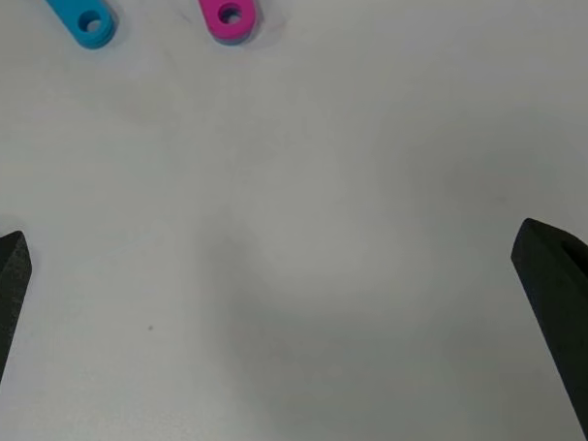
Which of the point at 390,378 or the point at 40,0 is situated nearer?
the point at 390,378

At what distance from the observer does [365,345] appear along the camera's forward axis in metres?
0.22

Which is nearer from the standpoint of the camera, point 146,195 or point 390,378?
point 390,378

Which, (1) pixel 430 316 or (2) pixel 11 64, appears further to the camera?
(2) pixel 11 64

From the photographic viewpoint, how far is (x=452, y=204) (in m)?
0.24

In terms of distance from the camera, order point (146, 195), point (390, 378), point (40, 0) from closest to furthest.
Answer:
point (390, 378) < point (146, 195) < point (40, 0)

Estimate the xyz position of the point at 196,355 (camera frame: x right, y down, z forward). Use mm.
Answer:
(-36, 49, 225)

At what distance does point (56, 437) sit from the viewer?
8.55 inches

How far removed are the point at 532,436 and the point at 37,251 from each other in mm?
191

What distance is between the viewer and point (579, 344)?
0.10 metres

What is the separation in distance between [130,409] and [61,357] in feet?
0.11

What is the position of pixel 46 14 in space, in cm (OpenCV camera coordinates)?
(-10.5, -8.8, 26.5)

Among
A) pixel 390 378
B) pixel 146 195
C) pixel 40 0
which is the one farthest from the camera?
pixel 40 0

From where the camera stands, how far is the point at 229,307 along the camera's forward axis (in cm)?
22.9

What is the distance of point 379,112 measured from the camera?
9.76 inches

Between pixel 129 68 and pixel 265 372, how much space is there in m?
0.13

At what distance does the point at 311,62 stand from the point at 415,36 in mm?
41

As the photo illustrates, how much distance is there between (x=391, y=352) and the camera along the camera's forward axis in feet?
0.73

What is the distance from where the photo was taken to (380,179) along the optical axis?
0.24 metres

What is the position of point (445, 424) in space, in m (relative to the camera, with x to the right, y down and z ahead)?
(0.051, 0.069, 0.216)

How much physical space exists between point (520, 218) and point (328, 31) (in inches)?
4.02

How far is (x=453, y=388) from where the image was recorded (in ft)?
0.72

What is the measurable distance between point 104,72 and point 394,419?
17.6 cm
